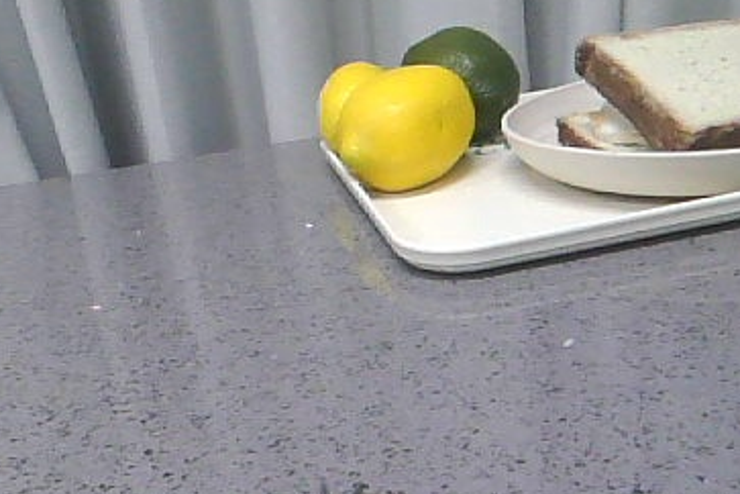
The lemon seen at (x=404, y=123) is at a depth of 51 centimetres.
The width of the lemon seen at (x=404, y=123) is 8 centimetres.
